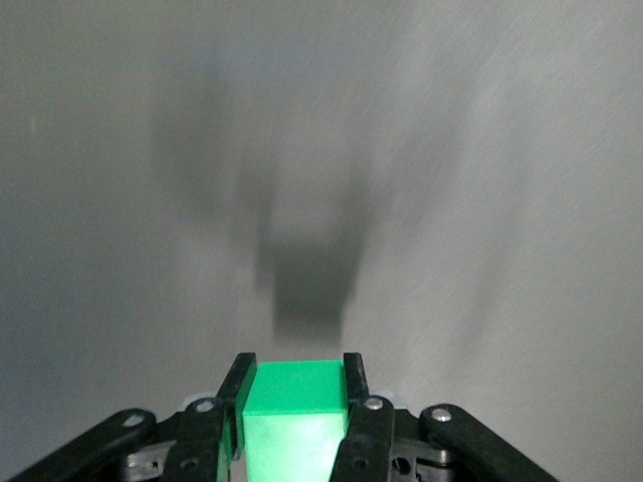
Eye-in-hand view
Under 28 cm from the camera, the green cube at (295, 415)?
Yes.
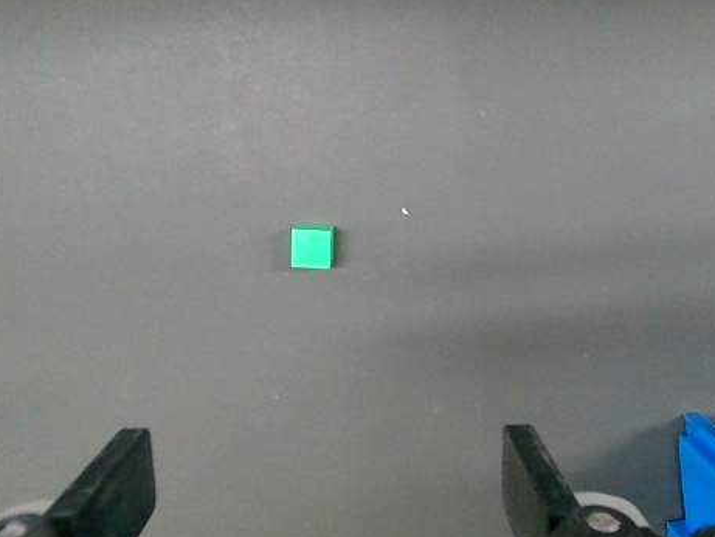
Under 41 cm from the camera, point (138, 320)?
No.
